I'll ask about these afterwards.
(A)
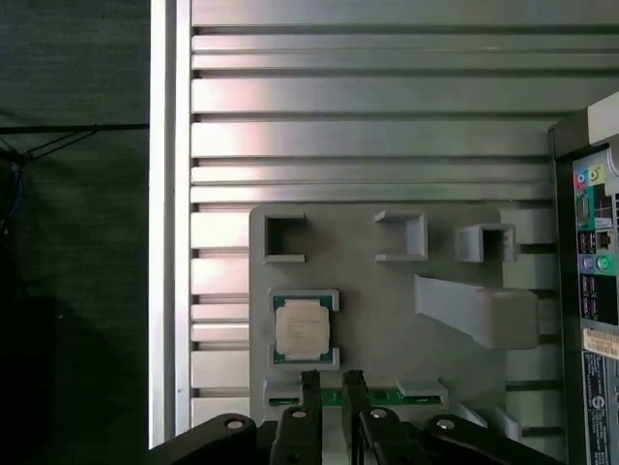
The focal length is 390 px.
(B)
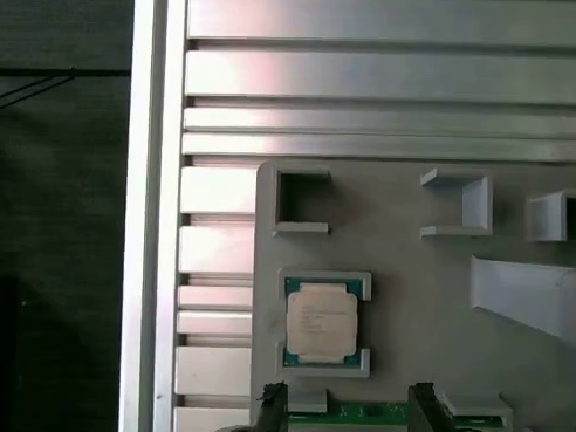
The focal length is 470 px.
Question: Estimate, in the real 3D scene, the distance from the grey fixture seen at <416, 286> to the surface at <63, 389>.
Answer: 1.132 m.

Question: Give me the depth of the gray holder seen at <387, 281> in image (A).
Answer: 0.327 m.

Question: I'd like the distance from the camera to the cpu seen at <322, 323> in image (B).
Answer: 0.283 m.

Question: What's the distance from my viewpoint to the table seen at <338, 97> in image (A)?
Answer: 0.341 m.

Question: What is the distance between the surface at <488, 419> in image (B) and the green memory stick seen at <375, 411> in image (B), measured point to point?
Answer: 0.067 m.

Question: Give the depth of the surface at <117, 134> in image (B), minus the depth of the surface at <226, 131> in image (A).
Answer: 0.859 m.

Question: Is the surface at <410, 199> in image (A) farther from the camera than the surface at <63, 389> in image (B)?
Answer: Nope.

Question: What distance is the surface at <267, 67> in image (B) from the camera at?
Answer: 0.317 m.

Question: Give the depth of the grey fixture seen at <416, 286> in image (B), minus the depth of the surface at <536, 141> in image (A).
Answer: -0.045 m.

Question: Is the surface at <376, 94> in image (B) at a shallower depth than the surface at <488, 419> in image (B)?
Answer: Nope.

